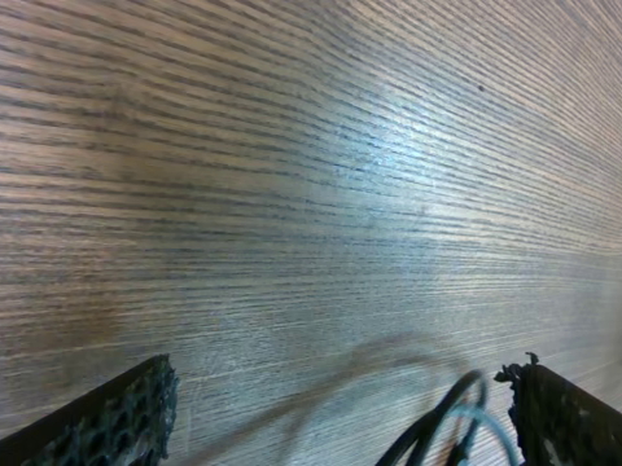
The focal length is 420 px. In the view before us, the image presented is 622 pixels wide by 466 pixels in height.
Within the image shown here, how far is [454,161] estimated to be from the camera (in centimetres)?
15.1

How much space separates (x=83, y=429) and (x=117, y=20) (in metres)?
0.072

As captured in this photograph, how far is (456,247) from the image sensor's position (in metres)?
0.172

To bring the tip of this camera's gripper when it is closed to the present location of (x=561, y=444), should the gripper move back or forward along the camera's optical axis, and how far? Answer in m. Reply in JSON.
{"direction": "back", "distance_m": 0.020}

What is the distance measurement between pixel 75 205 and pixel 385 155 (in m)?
0.084

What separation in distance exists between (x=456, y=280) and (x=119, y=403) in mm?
143

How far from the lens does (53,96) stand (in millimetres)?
82

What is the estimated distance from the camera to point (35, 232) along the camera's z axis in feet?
0.289

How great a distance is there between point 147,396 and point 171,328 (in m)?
0.028

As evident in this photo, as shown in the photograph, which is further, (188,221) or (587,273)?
(587,273)

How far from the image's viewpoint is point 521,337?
0.248 meters

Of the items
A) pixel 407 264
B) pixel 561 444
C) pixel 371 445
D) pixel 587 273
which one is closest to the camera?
pixel 561 444

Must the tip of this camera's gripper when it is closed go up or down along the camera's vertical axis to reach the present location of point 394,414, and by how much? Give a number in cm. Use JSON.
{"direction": "down", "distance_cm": 5.1}

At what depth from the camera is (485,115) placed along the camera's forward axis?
152 mm

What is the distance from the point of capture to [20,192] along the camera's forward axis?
0.277 ft

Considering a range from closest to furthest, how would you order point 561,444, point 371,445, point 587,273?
point 561,444 < point 371,445 < point 587,273

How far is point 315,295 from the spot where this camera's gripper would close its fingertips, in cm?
4.5

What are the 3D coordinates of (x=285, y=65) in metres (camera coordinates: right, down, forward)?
(-0.006, -0.041, 0.103)

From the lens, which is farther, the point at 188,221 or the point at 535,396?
the point at 188,221

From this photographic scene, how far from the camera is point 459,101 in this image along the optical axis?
14.1cm

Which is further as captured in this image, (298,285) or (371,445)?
(371,445)

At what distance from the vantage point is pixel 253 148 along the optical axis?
10.7 cm

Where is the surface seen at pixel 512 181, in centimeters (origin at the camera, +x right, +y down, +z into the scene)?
(8.9, -2.3, 17.8)

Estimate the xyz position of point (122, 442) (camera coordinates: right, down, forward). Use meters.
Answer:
(-0.034, 0.038, 0.080)

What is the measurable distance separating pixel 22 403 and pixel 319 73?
0.339ft

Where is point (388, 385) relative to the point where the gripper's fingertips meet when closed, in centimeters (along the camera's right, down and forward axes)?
(2.5, 3.3, 8.6)

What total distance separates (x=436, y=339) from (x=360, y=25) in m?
0.139
